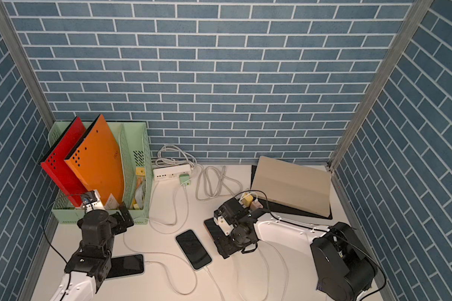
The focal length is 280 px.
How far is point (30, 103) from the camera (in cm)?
97.7
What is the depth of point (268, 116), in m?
1.07
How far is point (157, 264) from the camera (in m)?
0.94
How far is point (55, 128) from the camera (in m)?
0.99
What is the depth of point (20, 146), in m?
0.91
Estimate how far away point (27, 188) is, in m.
0.94
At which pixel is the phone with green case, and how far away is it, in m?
(191, 248), 0.967 m
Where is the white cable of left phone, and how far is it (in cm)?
(171, 254), 96.2 cm
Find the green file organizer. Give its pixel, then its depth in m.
(57, 130), 1.002 m
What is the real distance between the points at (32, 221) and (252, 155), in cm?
92.5
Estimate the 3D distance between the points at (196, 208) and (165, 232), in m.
0.17
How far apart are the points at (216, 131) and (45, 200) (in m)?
0.72
